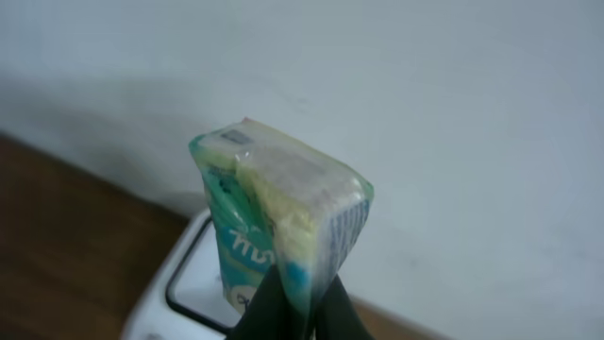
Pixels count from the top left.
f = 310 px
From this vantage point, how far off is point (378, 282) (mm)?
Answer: about 343 millimetres
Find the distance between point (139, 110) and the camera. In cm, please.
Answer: about 27.7 centimetres
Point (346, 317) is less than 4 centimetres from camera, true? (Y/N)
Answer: N
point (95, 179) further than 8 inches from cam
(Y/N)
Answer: Y
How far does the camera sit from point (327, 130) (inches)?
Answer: about 9.6 inches
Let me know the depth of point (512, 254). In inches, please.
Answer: about 10.9 inches
